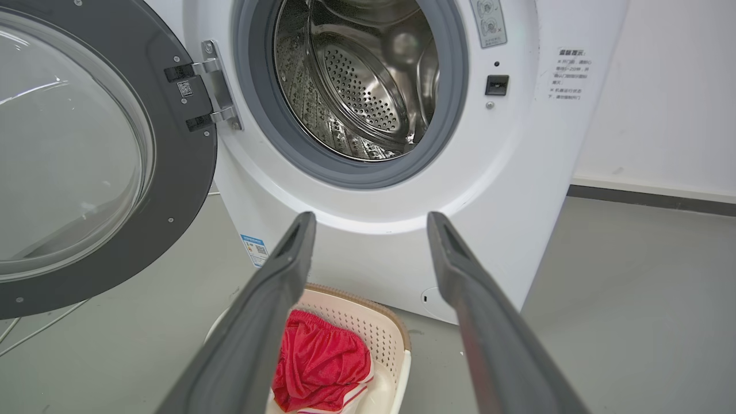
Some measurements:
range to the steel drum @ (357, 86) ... 77 centimetres
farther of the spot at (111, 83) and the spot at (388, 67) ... the spot at (388, 67)
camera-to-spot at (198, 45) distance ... 44 centimetres
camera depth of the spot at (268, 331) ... 7 centimetres
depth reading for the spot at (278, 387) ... 44 centimetres
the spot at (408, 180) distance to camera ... 44 centimetres
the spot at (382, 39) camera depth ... 69 centimetres
